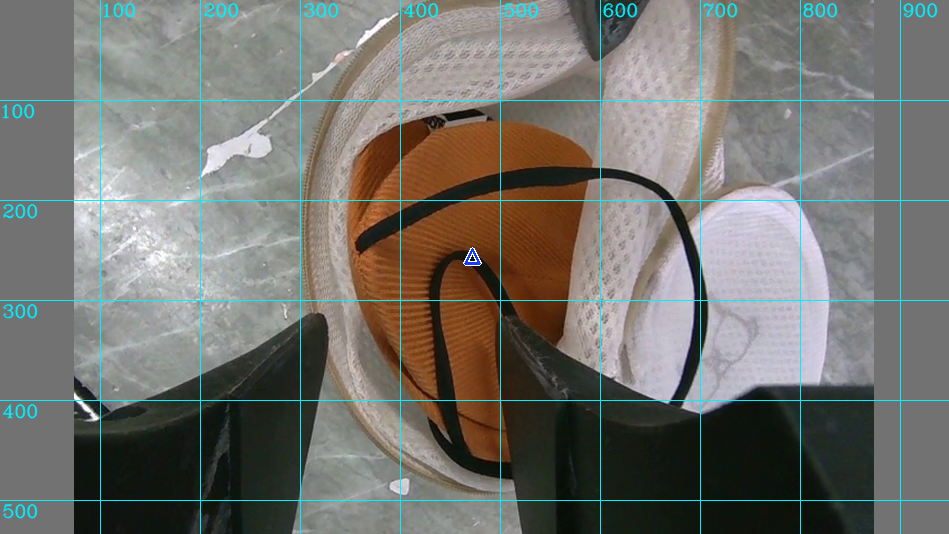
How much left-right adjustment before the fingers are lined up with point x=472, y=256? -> 0.020 metres right
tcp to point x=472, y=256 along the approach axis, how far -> ~0.022 metres
